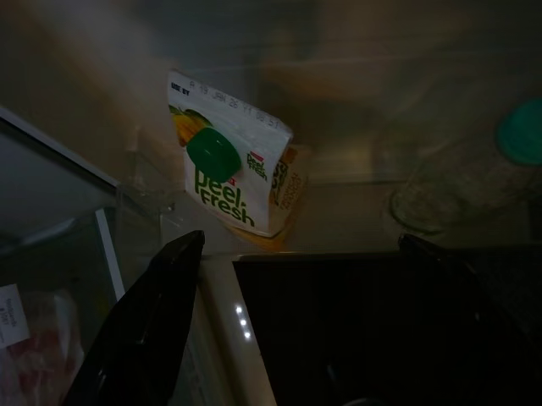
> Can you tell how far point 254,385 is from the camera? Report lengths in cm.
Close to 48 centimetres.
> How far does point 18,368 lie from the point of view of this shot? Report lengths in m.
Depth: 0.27 metres.
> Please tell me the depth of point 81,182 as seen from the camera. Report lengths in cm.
Roughly 32 centimetres from the viewpoint.
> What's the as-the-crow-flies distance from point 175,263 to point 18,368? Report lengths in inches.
roughly 11 inches
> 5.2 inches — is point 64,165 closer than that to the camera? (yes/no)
No
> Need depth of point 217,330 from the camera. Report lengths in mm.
About 491 millimetres from the camera.
